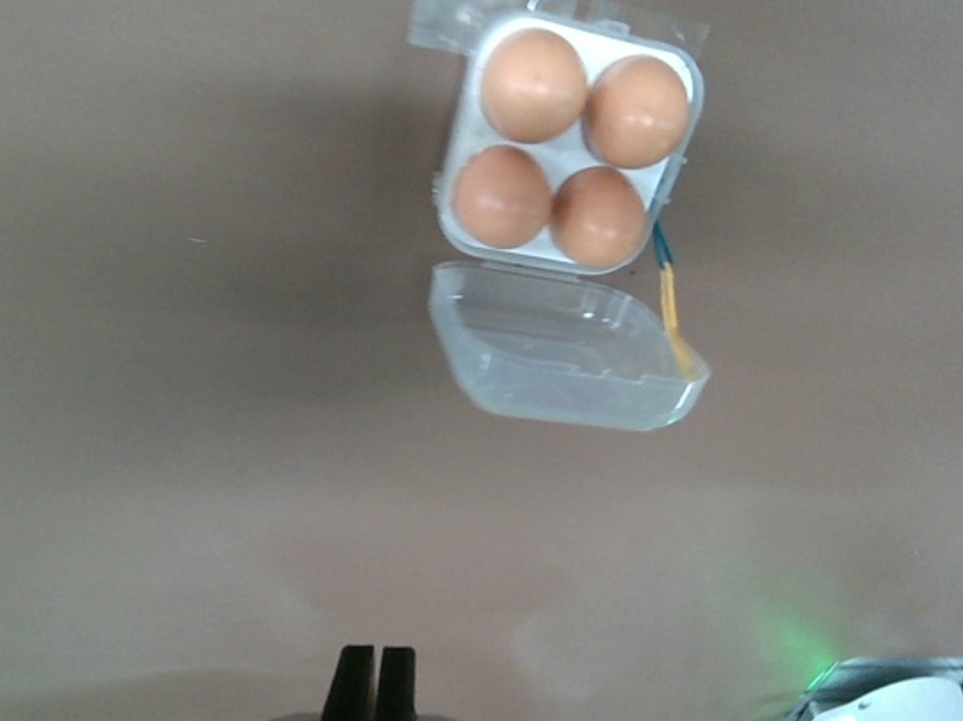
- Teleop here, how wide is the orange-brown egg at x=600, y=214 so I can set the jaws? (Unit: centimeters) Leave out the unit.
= 3.7
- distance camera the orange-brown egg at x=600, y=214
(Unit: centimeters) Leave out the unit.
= 29.6
